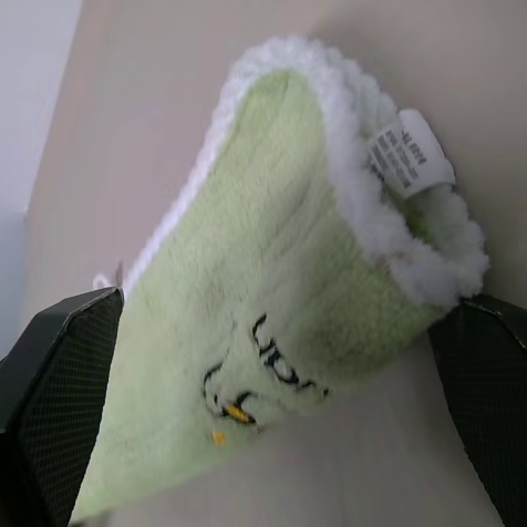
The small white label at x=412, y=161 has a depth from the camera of 8.4 centimetres.
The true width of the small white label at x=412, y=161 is 1.4 centimetres.
